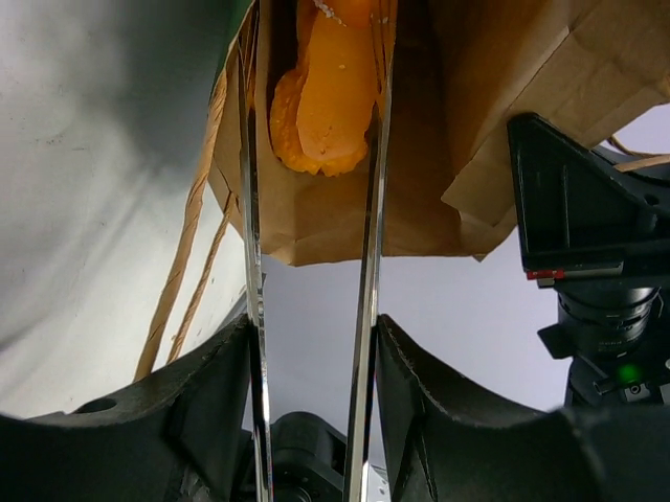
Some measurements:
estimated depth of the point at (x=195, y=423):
3.1 inches.
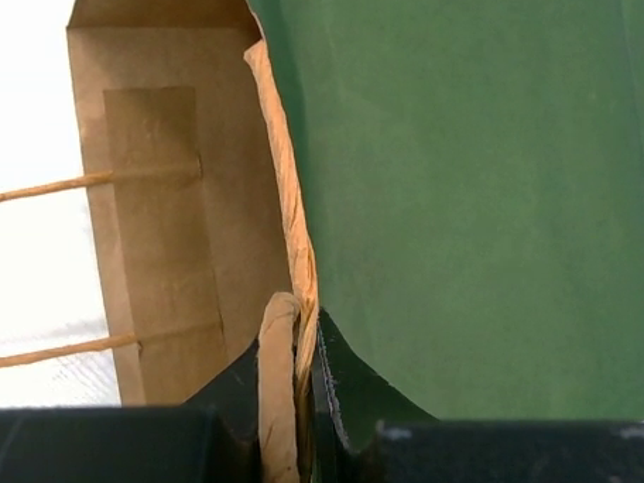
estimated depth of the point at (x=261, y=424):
3.0 inches.
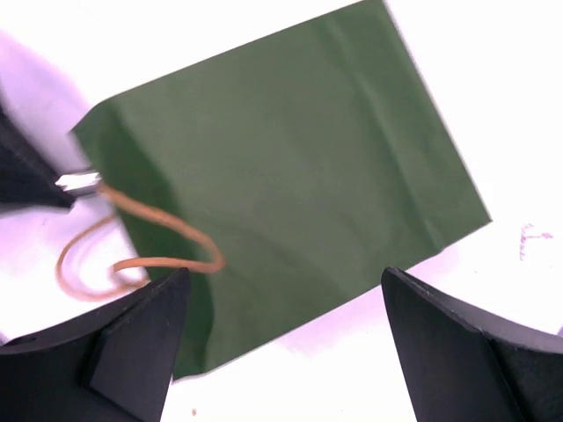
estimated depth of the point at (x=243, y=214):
10.3 inches.
